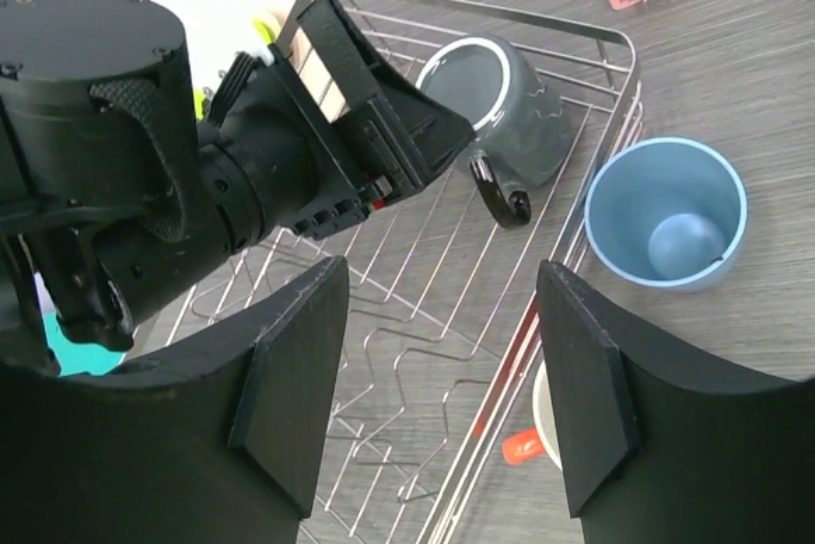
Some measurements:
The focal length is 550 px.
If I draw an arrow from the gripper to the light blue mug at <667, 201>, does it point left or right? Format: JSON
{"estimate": "right"}
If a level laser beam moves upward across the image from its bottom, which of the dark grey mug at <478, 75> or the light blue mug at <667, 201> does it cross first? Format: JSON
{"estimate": "the light blue mug"}
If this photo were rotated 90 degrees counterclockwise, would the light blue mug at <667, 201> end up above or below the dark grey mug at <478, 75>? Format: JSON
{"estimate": "above"}
